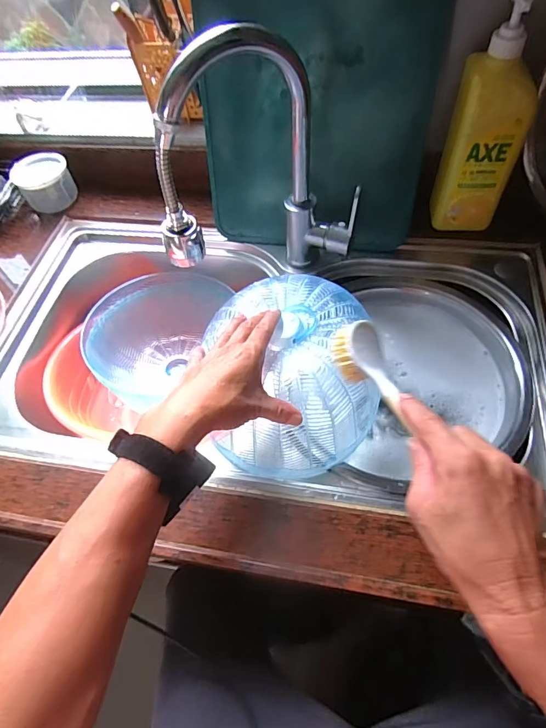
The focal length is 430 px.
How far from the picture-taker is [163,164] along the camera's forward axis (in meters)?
0.439

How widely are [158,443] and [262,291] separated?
26.2 cm

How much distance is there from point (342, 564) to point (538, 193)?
0.582 metres

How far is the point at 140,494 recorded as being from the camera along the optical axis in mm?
312

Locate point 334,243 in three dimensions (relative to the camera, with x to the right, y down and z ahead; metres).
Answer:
(0.084, -0.166, 0.595)

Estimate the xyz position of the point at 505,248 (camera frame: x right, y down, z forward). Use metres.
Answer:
(0.361, -0.180, 0.671)

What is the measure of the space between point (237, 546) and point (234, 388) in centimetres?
17.4

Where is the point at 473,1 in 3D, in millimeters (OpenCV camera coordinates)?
(245, -442, 525)

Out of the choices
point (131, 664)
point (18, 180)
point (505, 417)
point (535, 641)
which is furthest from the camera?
point (131, 664)

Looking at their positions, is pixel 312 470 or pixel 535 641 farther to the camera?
pixel 312 470

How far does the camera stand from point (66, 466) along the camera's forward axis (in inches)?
19.82

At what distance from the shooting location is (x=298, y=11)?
0.510 meters

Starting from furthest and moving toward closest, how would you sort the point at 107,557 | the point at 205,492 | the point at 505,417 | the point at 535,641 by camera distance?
1. the point at 505,417
2. the point at 205,492
3. the point at 107,557
4. the point at 535,641

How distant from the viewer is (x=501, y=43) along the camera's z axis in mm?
480

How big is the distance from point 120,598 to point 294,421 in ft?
0.710

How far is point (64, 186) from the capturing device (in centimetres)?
73.1

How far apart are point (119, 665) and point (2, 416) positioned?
0.765 meters

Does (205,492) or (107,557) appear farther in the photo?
(205,492)

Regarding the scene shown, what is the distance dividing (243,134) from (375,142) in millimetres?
180

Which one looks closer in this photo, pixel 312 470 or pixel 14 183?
pixel 312 470

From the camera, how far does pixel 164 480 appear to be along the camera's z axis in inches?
12.81

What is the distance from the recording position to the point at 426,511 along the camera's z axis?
297 millimetres

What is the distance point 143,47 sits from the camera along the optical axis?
2.088 ft
